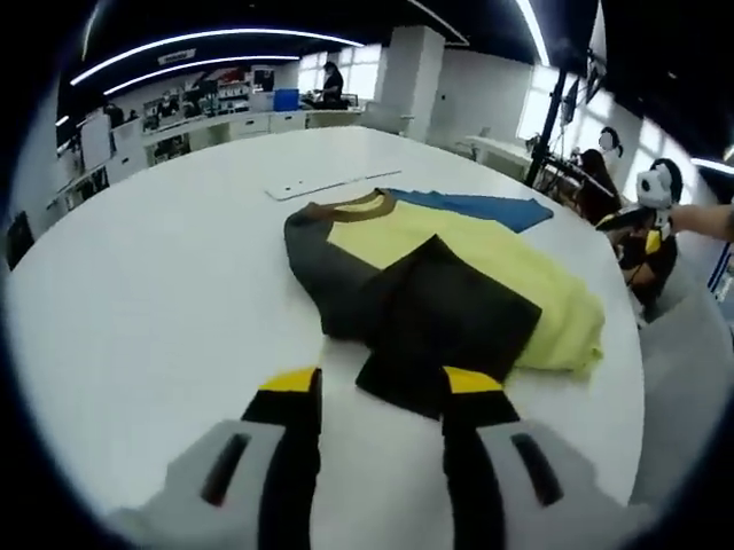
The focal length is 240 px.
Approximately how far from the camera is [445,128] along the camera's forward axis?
4.33 meters

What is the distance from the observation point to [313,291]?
17.9cm

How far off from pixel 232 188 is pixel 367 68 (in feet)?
19.38

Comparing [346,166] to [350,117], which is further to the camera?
[350,117]

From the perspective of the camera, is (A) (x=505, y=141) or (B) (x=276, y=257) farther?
(A) (x=505, y=141)

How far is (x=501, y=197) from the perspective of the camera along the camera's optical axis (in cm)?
48.7

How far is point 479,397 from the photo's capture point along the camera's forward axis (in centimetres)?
8.1

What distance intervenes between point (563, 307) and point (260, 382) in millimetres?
241

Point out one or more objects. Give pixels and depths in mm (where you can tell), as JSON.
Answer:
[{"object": "flat white sheet", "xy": [327, 183], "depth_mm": 387}, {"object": "white round table", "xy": [148, 287]}, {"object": "dark sleeve", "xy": [442, 321], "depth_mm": 143}, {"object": "garment", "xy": [459, 275], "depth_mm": 160}]

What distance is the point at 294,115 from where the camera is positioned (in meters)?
1.89

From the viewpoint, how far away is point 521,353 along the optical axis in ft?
0.50

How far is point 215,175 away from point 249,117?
1.82m

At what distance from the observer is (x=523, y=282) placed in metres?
0.19

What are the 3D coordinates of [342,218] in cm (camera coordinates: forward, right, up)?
(29.0, -4.4, 6.3)

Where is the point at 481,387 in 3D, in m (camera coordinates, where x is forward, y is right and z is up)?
(0.087, 0.043, -0.050)

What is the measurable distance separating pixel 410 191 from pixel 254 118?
2049 millimetres

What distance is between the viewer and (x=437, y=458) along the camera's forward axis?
0.353 feet
